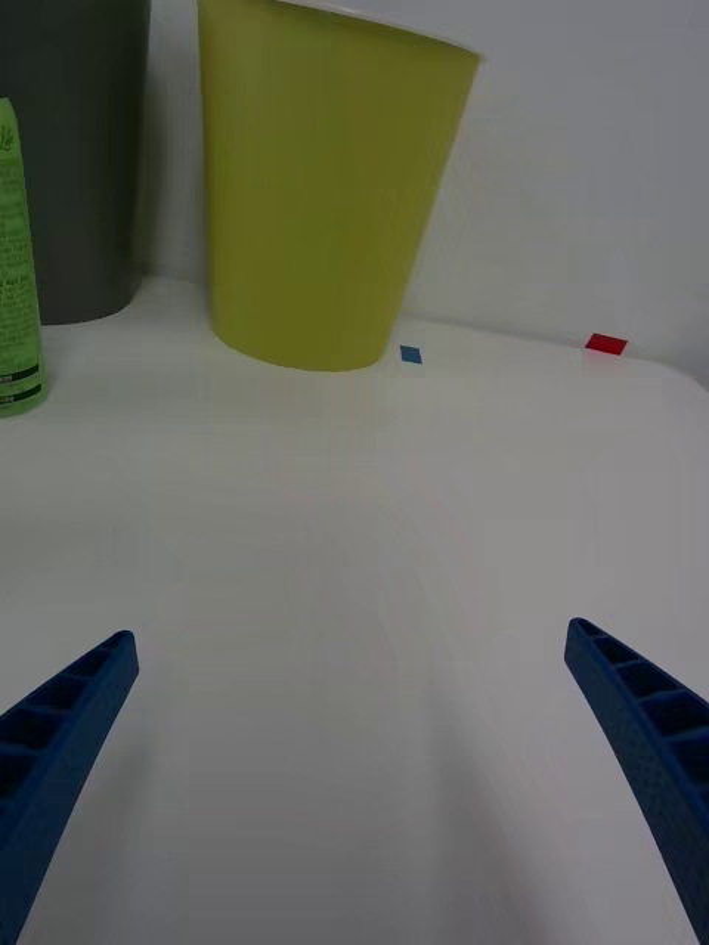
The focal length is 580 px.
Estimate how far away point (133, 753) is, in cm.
19.2
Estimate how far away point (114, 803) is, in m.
0.18
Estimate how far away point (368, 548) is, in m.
0.30
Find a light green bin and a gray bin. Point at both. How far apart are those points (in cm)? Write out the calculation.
Light green bin: at (327, 194), depth ≈ 38.4 cm
Gray bin: at (76, 163), depth ≈ 39.2 cm
Difference across the image ≈ 17.4 cm
Depth difference = 39.2 − 38.4 = 0.8 cm
Straight-line distance = √(difference across the image² + depth difference²) = √(17.4² + 0.8²) = 17.4 cm
